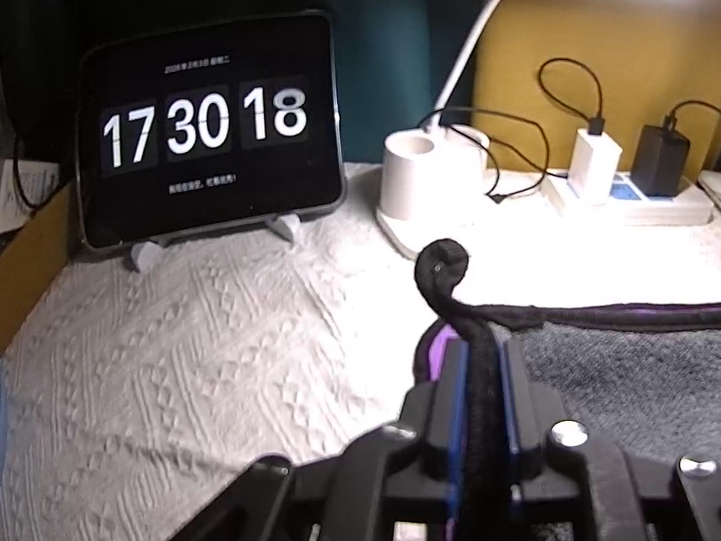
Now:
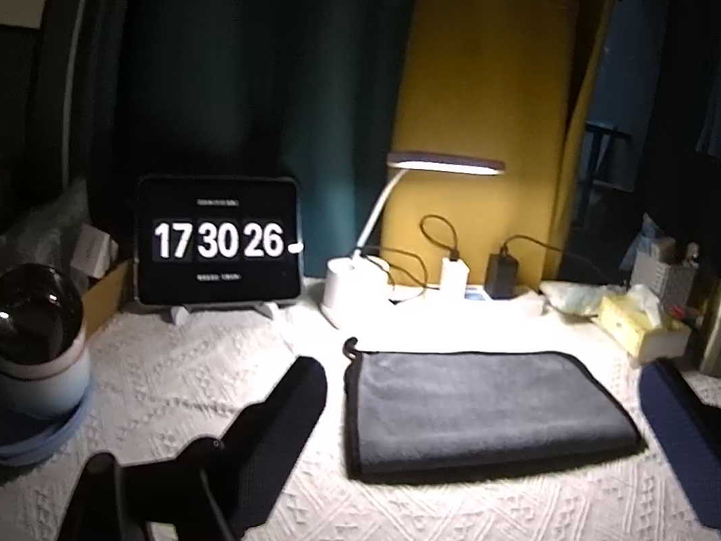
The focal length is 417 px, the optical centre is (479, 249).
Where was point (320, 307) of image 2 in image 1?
[374, 213]
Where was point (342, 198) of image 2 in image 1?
[407, 38]
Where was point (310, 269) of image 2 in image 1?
[356, 151]
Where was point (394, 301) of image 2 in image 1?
[496, 197]
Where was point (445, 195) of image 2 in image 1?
[581, 30]
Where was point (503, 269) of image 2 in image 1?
[668, 150]
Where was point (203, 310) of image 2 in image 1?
[183, 240]
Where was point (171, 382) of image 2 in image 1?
[114, 396]
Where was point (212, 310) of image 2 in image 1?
[198, 238]
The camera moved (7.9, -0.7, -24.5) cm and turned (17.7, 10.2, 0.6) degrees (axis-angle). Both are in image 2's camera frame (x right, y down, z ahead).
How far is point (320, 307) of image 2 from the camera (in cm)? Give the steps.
Same point in image 1: (374, 213)
Lens distortion: too large to triangulate
Depth by eye ≈ 58.0 cm
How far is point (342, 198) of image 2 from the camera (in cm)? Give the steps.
Same point in image 1: (407, 38)
Lens distortion: too large to triangulate
Depth by eye ≈ 61.4 cm
